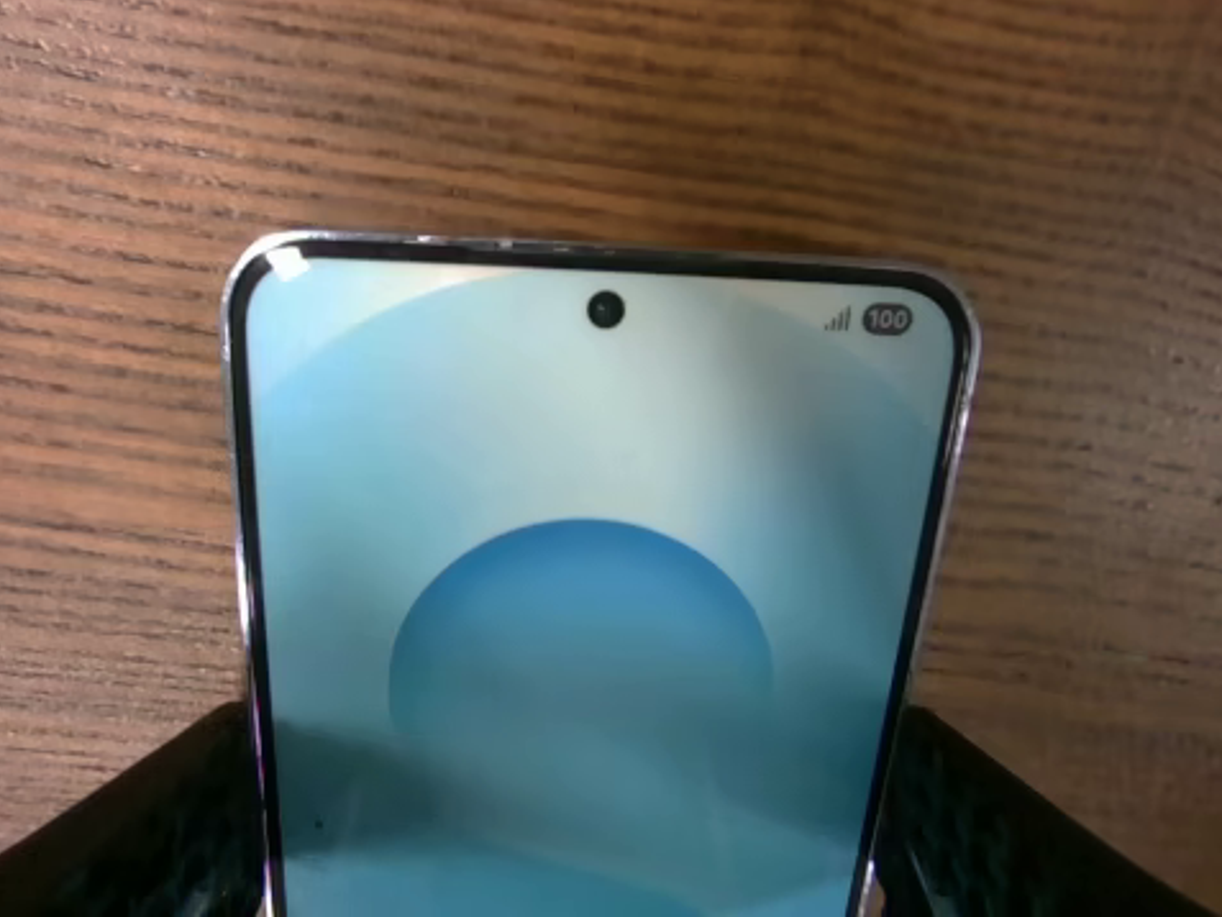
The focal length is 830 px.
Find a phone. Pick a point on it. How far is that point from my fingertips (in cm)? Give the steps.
Where the fingertips would meet: at (567, 751), depth ~ 9.5 cm
Phone: at (593, 452), depth ~ 7.7 cm
Ahead = object depth - fingertip depth = 7.7 - 9.5 = -1.8 cm
Right of the fingertips ~ 0.3 cm
Down from the fingertips ~ -3.4 cm
Total distance = sqrt(ahead**2 + right**2 + down**2) = sqrt((-1.8)**2 + 0.3**2 + (-3.4)**2) = 3.9 cm
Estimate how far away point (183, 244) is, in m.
0.082
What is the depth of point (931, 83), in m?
0.080
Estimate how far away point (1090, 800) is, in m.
0.105
